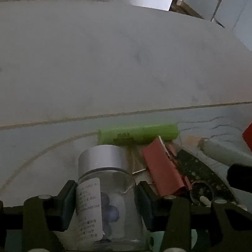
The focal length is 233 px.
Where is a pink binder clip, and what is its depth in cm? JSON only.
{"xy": [163, 168], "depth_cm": 19.0}
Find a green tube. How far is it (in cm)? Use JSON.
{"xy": [137, 132], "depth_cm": 21.0}
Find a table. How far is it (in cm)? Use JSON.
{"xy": [47, 72], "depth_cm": 24.3}
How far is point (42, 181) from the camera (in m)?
0.17
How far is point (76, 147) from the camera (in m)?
0.20
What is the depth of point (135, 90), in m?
0.25
